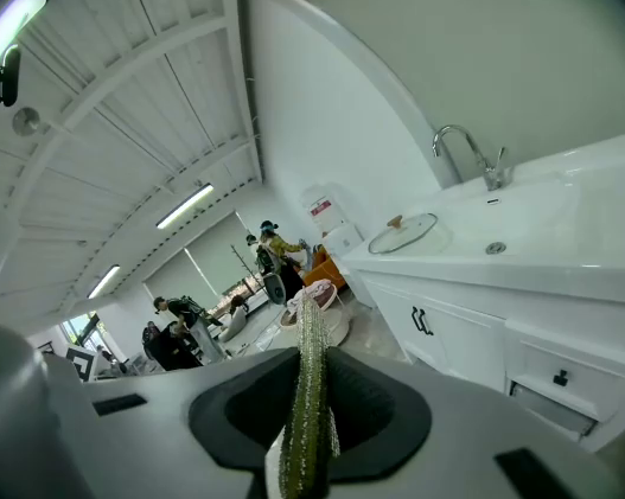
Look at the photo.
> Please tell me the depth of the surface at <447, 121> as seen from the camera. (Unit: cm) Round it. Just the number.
60
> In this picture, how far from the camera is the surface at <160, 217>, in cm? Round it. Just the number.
305
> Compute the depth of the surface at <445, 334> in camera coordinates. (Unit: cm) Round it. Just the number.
45
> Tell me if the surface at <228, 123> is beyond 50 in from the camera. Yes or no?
Yes.
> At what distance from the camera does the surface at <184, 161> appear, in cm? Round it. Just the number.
228
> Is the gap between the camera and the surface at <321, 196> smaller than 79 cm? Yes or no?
No.
